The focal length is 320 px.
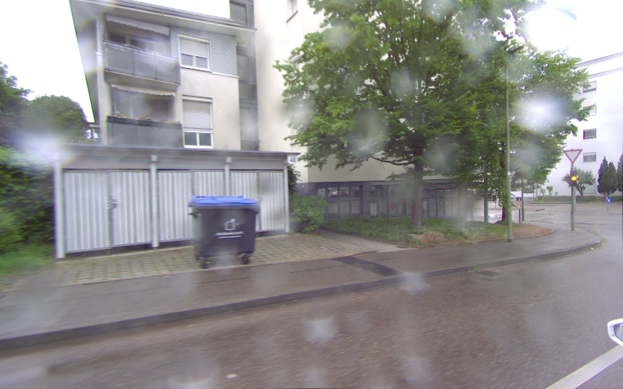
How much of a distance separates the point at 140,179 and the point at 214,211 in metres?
2.54

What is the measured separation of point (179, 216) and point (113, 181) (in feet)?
5.13

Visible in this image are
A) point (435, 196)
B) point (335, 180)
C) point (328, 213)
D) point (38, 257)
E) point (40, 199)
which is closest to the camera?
point (38, 257)

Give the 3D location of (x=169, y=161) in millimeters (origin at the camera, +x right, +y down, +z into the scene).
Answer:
(-3425, -811, 7555)

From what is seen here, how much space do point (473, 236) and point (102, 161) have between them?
10579mm

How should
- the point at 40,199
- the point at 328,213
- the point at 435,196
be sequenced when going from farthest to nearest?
the point at 435,196
the point at 328,213
the point at 40,199

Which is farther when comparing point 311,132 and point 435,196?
point 435,196

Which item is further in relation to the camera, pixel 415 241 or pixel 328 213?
pixel 328 213

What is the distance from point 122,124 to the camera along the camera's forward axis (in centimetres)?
1228

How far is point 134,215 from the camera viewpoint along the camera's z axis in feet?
23.6

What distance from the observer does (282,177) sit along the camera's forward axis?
9232 mm

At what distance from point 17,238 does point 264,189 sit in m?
6.06

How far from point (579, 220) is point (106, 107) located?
27.4m

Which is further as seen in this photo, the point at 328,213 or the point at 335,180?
the point at 335,180

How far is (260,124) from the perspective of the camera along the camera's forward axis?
17.5 metres

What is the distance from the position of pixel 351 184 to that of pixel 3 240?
39.8 ft

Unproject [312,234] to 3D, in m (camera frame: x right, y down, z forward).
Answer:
(-0.03, 1.05, 9.34)

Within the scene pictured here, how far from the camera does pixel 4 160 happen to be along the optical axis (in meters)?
7.53

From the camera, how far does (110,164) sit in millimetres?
6944

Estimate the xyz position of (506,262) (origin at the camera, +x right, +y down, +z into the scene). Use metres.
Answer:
(4.54, 1.49, 7.55)

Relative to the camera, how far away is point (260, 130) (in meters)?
17.5

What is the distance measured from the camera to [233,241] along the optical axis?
620 centimetres

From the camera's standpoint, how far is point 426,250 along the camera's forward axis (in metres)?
8.38
